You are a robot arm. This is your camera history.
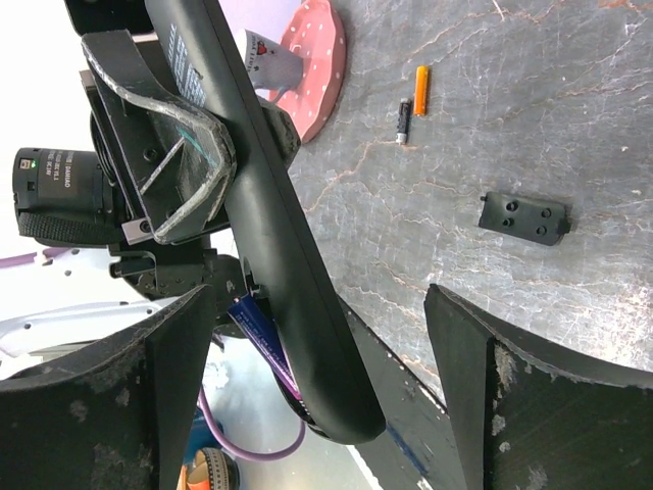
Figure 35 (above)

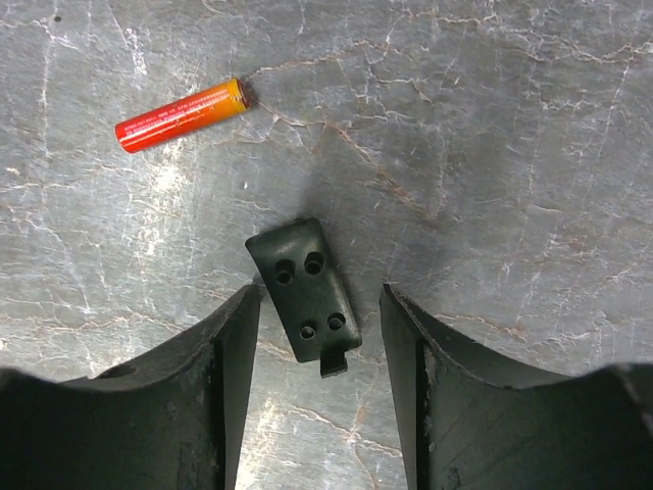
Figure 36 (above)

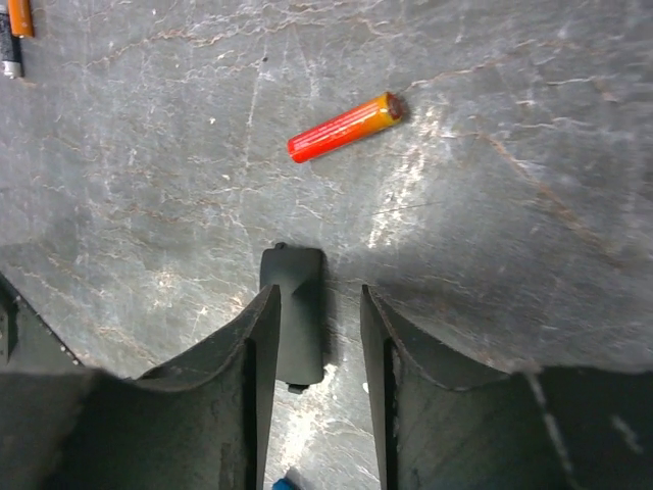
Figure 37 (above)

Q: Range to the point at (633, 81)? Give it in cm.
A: 10.0 centimeters
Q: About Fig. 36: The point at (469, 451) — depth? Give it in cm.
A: 6.3 centimeters
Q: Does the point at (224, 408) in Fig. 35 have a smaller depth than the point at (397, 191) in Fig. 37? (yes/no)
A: No
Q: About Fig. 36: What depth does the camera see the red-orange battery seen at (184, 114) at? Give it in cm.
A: 12.4 centimeters
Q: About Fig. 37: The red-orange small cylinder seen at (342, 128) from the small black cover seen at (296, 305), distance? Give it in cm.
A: 7.1 centimeters
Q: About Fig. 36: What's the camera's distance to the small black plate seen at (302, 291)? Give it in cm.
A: 14.3 centimeters
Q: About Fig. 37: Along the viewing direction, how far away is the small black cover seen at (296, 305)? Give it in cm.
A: 16.0 centimeters
